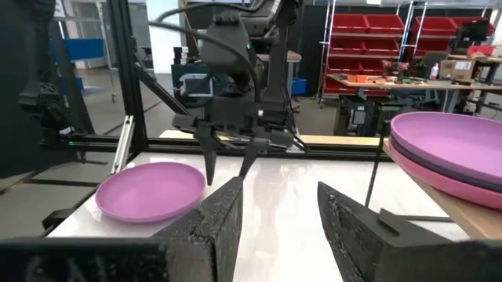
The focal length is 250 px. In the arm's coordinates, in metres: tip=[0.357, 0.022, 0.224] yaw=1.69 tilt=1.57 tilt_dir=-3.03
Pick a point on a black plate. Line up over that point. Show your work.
Black plate: at (483, 184)
Spot straight below the gripper: below the image
Gap right in the image ≈ 0.189 m
Gap up in the image ≈ 0.094 m
Image right, in the arm's axes = (cos(yaw), sin(yaw)) = (cos(1.69), sin(1.69)) = (-0.119, 0.993)
Image up, in the arm's axes = (-sin(yaw), cos(yaw)) = (-0.993, -0.119)
Move = gap right * image right + gap up * image up = 0.189 * (-0.119, 0.993) + 0.094 * (-0.993, -0.119) = (-0.116, 0.176) m
Target = tip + move = (0.357, 0.022) + (-0.116, 0.176) = (0.241, 0.198) m
Length of the move = sqrt((-0.116)^2 + 0.176^2) = 0.211 m
Already lined up (within 0.02 m)? 0.211 >= 0.02, so no
